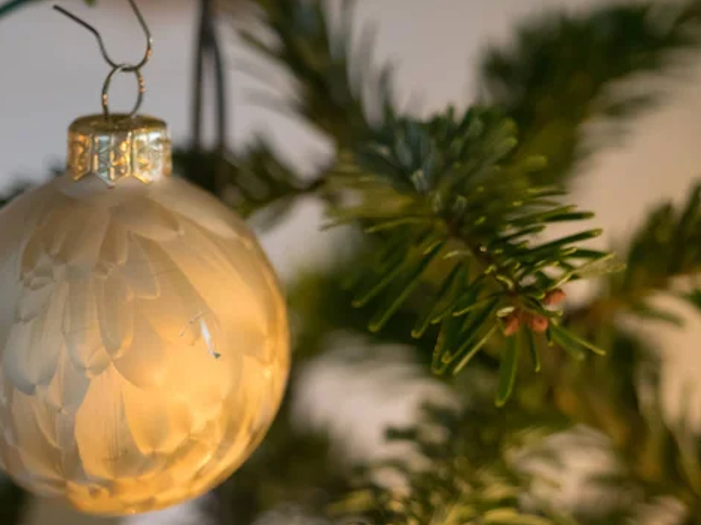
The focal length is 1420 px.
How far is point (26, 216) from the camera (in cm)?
24.8
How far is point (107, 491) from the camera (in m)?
0.253
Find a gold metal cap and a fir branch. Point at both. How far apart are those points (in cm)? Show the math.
Gold metal cap: at (119, 147), depth: about 25.1 cm
Fir branch: at (462, 234), depth: about 24.5 cm
Difference across the image: about 6.2 cm
Depth difference = 25.1 - 24.5 = 0.6 cm
Straight-line distance = sqrt(difference across the image^2 + depth difference^2) = sqrt(6.2^2 + 0.6^2) = 6.2 cm
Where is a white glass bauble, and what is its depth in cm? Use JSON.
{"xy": [116, 336], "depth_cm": 23.7}
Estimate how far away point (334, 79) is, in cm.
32.4
